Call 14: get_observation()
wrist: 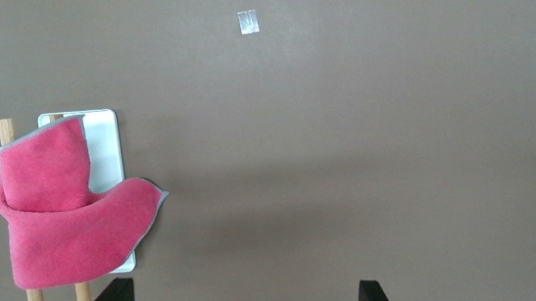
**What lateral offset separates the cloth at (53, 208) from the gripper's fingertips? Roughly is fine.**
0.24 m to the left

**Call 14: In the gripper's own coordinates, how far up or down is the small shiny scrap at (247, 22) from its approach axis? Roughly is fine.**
0.20 m up

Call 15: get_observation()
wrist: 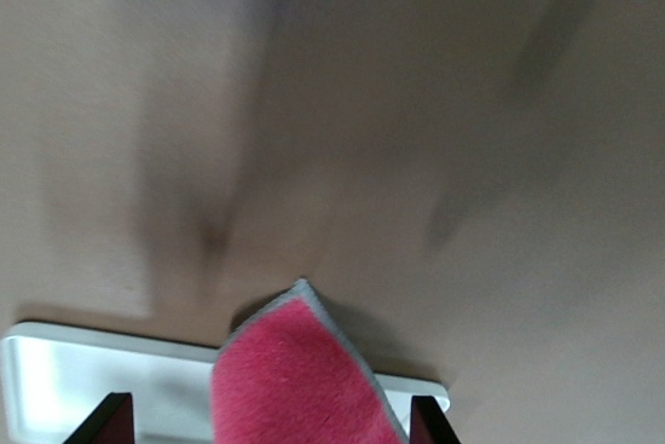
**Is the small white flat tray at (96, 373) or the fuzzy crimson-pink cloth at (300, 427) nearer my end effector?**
the fuzzy crimson-pink cloth

